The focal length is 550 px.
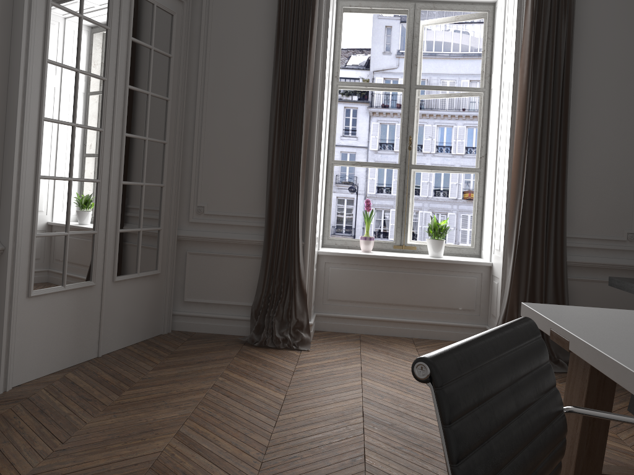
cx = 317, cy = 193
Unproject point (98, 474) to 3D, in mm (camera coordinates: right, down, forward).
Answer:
(-869, 1117, 2174)

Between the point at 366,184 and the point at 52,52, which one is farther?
the point at 366,184

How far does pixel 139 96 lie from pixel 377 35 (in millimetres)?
4831

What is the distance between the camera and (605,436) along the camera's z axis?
189cm

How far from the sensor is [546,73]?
4.22 meters

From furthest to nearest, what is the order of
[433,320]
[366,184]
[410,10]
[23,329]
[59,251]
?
[366,184] > [410,10] > [433,320] > [59,251] > [23,329]

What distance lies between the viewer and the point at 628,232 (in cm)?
423

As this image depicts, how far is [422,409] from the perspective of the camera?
3.07m

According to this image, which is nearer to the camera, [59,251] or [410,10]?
[59,251]

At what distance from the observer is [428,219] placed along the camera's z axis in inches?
309

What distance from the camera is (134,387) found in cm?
313

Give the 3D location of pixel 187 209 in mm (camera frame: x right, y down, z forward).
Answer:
(-1058, 133, 4484)

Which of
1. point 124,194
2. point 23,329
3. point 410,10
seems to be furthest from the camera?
point 410,10

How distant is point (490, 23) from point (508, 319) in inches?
104

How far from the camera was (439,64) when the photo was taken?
25.8ft

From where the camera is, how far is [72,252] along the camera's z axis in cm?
339

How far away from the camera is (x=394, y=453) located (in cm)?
250

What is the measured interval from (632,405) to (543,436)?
273 cm

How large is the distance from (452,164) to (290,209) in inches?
163

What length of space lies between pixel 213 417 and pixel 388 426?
0.89 metres

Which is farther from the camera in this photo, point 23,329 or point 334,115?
point 334,115

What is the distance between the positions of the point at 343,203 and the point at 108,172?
4.63 m

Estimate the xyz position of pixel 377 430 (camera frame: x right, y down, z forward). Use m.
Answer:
(0.31, 1.19, 2.75)
